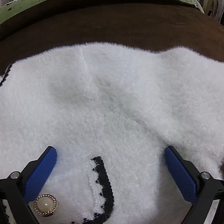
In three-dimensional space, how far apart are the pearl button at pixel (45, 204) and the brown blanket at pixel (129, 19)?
About 37.8cm.

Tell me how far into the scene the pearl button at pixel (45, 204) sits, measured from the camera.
About 6.8cm.

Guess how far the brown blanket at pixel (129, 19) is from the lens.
About 27.3cm.

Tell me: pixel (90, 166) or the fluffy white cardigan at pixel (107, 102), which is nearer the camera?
Pixel (90, 166).

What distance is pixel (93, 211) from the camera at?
About 6.8cm.

